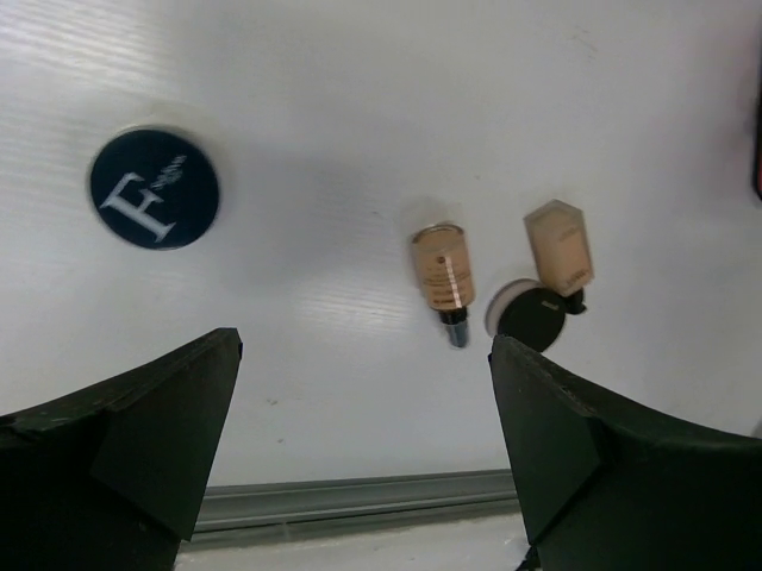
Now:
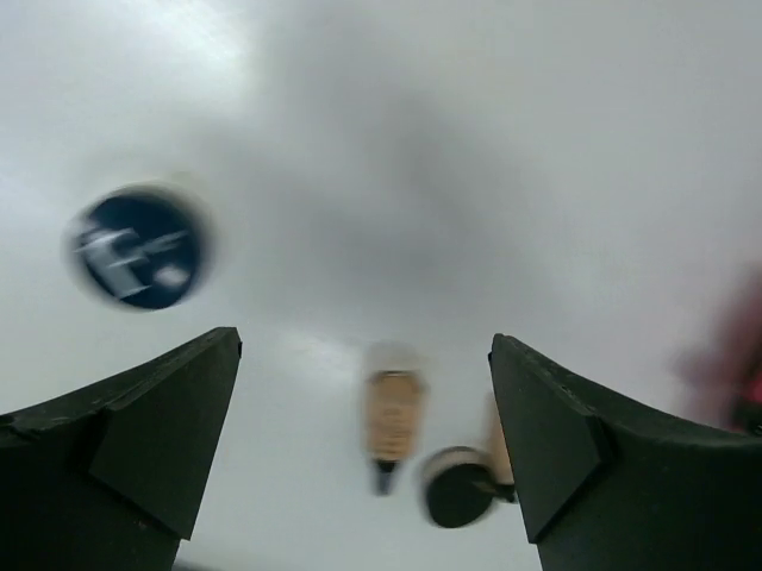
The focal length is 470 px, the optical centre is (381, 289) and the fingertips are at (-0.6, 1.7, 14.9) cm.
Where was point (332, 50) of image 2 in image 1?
out of view
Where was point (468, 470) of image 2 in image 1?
[532, 294]
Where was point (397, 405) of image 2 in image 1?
[444, 252]
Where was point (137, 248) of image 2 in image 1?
[154, 189]
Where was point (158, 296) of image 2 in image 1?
[187, 229]
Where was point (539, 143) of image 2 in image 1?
out of view
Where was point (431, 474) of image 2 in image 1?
[499, 310]
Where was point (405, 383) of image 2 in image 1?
[445, 232]
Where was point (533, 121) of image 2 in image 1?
out of view
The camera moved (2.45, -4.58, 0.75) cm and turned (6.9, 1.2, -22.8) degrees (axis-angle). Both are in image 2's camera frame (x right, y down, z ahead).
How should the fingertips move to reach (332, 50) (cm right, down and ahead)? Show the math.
Same point in image 1: out of view, so can't triangulate
Depth: about 23.4 cm
Right of the camera: about -2.4 cm
Down from the camera: about -12.1 cm
Offset = (right, down, depth) - fingertips = (-2.4, -12.1, 23.4) - (-0.6, 1.7, 14.9) = (-1.8, -13.8, 8.5) cm
Between the fingers? no
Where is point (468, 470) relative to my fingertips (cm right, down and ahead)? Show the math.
Same point in image 1: (532, 294)
Lens distortion: small
With the camera's turn undone = (532, 294) rotated by (-6.9, -1.2, 22.8) degrees = (499, 406)
Disparity in y = 406 - 470 = -64 px
Pixels from centre = 406 - 289 = 117 px
Depth = (focal length * move down - pixels from centre * move ahead) / disparity = (470 * (-4.58) - 117 * 0.75) / (-64) = (-2152.6 - 87.75) / (-64) = -2240.35 / (-64) = 35.0 cm
Right of the camera: about 6.6 cm
Down from the camera: about 13.6 cm
Offset = (right, down, depth) - fingertips = (6.6, 13.6, 35.0) - (-0.6, 1.7, 14.9) = (7.2, 11.9, 20.1) cm
Between the fingers? no
